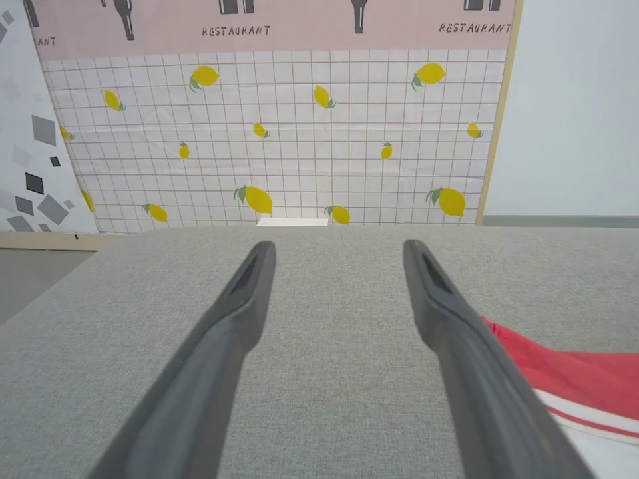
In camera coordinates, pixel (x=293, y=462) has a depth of 20.2 centimeters.
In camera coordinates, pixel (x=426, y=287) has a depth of 8.6 centimeters.
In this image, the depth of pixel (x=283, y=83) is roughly 84.2 centimeters.
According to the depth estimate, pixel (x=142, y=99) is 89.0 centimeters from the camera.
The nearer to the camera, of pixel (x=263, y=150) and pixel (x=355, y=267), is pixel (x=355, y=267).
